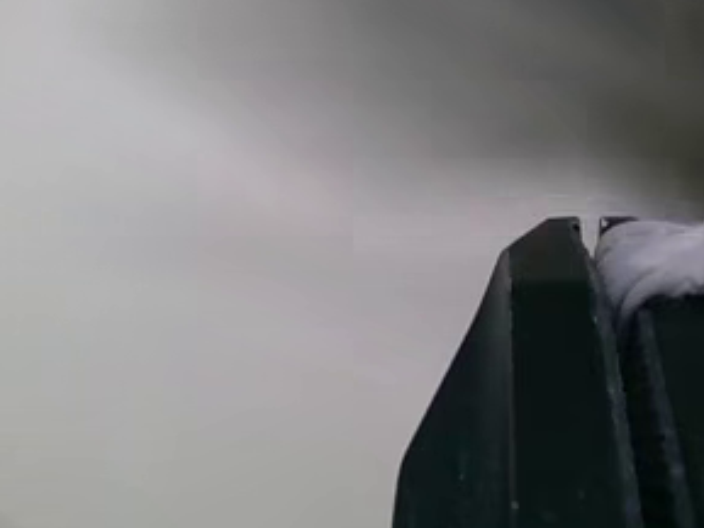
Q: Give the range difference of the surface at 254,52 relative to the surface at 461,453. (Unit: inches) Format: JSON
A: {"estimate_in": 2.7}
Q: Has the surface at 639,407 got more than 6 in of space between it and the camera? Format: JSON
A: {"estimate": false}
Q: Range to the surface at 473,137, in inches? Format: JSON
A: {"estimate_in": 5.4}
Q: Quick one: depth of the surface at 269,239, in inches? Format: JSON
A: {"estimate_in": 5.0}
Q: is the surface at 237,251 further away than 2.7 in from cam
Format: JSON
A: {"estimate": true}
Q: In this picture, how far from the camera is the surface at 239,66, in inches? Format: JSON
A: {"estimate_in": 5.2}
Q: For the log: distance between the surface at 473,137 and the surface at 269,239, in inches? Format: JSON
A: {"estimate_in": 1.3}
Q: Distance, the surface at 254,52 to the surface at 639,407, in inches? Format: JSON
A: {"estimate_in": 3.3}
